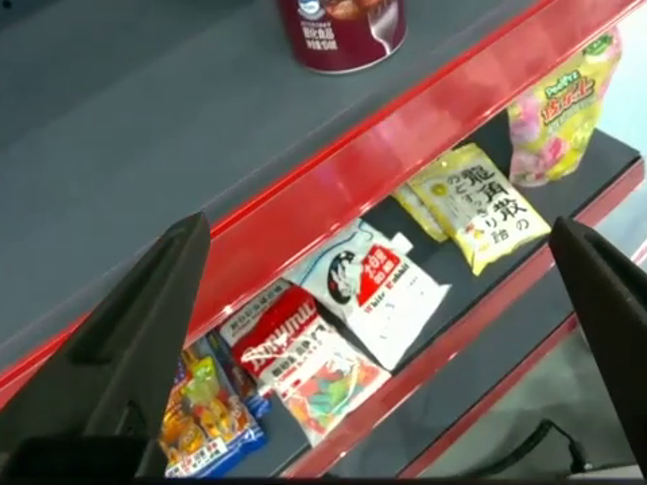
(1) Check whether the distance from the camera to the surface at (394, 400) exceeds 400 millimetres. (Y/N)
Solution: Y
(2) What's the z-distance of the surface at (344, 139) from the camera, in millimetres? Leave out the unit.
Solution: 213
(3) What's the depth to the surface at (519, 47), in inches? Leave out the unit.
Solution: 9.3
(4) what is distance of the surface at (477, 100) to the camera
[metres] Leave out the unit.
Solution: 0.238
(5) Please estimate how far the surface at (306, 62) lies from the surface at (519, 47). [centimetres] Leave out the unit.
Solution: 11.7
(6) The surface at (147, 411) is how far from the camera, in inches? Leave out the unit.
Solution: 3.5
